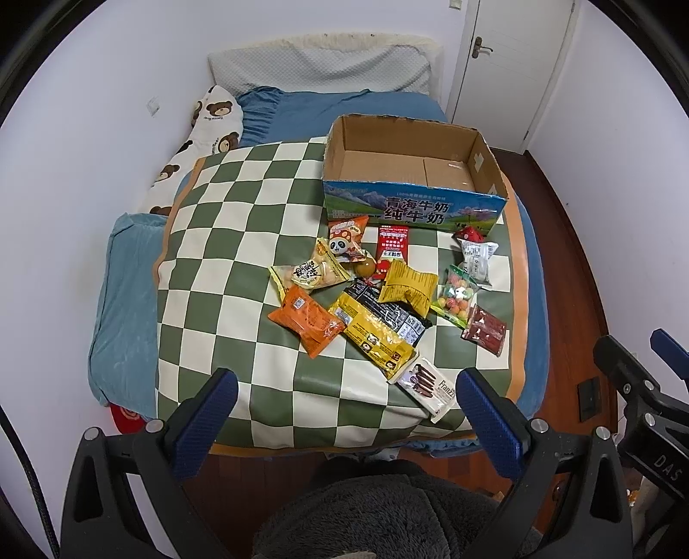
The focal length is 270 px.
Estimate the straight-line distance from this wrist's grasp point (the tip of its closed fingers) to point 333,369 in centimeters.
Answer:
31.3

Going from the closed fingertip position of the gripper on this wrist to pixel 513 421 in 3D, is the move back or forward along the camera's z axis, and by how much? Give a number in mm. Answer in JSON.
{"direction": "back", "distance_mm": 60}

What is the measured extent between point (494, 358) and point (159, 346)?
654 millimetres

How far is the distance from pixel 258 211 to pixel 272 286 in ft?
0.548

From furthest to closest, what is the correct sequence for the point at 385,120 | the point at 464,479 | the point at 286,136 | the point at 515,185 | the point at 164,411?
the point at 515,185, the point at 286,136, the point at 464,479, the point at 385,120, the point at 164,411

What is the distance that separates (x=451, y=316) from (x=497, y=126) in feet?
6.930

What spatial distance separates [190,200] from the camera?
0.539m

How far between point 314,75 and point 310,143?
4.019ft

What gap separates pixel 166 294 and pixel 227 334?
0.183 metres

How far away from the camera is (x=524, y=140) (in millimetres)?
1648

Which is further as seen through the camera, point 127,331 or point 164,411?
point 127,331

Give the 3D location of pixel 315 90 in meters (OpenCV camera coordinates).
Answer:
(-0.192, -1.308, 1.378)

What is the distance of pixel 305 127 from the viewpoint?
1.200 m

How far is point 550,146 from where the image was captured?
1432 millimetres

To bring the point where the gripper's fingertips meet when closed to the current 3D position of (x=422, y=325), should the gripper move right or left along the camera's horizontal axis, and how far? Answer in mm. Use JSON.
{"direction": "right", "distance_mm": 134}

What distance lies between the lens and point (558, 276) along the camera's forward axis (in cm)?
129.6

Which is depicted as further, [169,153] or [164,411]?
[169,153]

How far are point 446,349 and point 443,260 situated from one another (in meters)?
0.156

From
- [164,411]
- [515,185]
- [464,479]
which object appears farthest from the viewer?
[515,185]

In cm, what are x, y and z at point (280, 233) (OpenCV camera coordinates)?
(-12.0, -10.7, 48.5)

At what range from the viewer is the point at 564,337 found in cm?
112.9

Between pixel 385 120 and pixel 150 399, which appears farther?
pixel 150 399

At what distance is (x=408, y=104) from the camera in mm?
1297

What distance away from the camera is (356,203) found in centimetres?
44.0

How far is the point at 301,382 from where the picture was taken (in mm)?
417

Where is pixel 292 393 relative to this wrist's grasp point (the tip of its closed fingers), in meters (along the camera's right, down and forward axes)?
(-0.086, 0.140, 0.286)

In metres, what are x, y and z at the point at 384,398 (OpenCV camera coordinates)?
(0.067, 0.181, 0.412)
